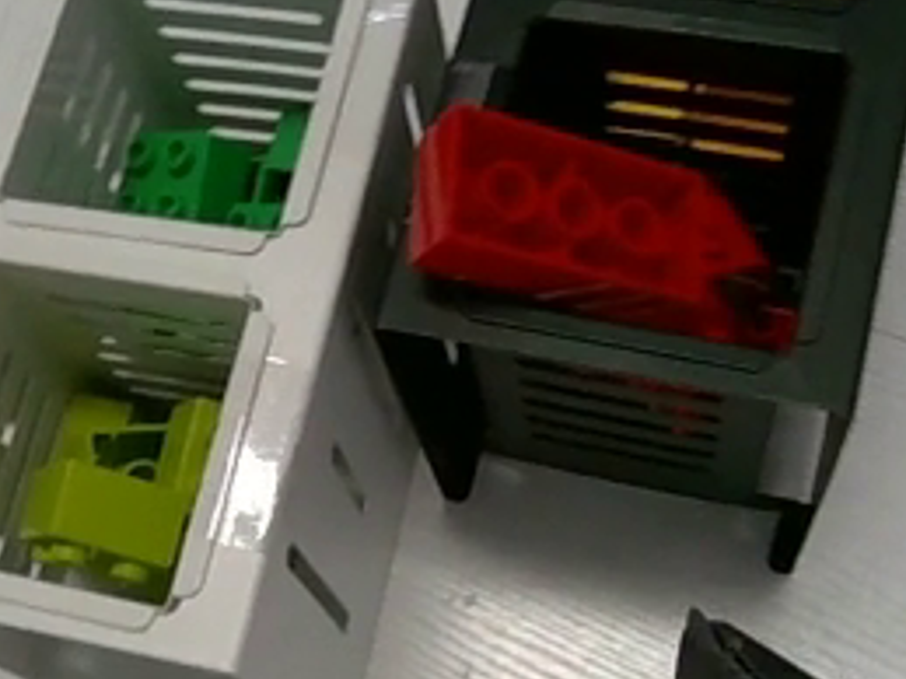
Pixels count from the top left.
Prompt: To carry something from the green lego at [180, 176] over to the red lego at [529, 211], which direction in the camera image does the arm travel, left or right?
1: right 2: left
Response: 1

Prompt: If the green lego at [180, 176] were moved to the other side of the red lego at [529, 211], which way would it travel in the picture, left or right?
1: right 2: left
Response: 1

Prompt: To move the white container at [57, 299] away from the middle of the image, do I slide it left or right?
1: left 2: right
Response: 1

